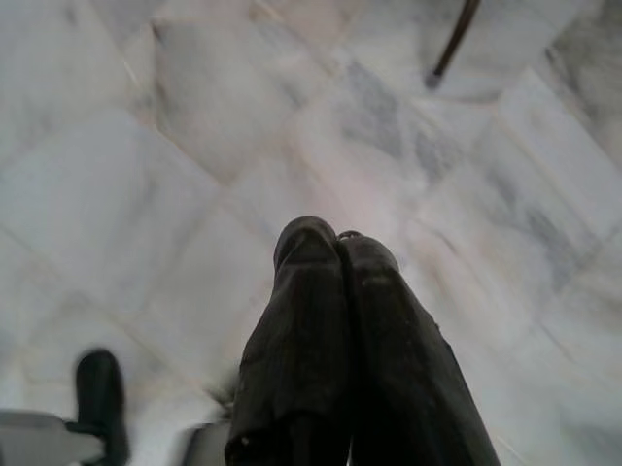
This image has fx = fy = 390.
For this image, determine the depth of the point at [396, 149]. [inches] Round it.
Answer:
28 in
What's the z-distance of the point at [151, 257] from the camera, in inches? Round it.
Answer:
26 in
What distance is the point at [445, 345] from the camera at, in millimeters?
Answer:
65 mm
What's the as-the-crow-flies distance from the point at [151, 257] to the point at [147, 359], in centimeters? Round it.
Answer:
16 cm
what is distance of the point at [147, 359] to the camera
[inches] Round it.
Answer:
25 in
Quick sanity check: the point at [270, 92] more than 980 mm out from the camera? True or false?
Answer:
false
